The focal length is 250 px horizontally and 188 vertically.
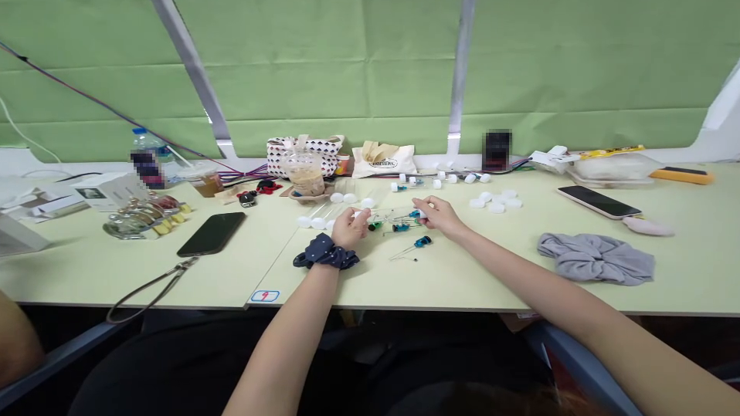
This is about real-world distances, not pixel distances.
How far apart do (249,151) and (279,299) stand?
0.663 meters

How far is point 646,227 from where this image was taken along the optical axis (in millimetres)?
450

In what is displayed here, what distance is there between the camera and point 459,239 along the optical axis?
38.8 cm

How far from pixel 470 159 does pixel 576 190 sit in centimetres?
30.2

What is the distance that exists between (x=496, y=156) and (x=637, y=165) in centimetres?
34.3

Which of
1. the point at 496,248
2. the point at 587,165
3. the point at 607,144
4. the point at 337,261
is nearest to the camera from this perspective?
the point at 496,248

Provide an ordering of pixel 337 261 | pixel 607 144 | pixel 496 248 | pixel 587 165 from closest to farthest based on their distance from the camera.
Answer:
1. pixel 496 248
2. pixel 337 261
3. pixel 587 165
4. pixel 607 144

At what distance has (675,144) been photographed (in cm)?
67.0

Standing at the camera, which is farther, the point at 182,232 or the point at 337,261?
the point at 182,232

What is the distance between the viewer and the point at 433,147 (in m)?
0.744

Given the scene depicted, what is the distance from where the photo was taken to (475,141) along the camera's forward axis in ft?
2.371

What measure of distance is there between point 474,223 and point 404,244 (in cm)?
17.9

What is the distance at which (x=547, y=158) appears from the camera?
64.2 cm

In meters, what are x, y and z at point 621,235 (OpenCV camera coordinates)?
(0.489, 0.073, 0.444)

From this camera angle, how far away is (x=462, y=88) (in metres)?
0.656

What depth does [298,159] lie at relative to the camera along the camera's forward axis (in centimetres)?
57.5

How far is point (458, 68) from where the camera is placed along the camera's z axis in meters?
0.626

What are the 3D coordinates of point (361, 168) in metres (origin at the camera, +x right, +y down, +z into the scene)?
(-0.025, -0.168, 0.774)

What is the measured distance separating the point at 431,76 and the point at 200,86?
694 millimetres

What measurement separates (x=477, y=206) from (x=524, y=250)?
17.8 cm

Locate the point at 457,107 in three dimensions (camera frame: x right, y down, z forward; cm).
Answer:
(26.2, -39.8, 68.7)

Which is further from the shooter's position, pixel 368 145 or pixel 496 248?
pixel 368 145

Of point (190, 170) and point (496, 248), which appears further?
point (190, 170)
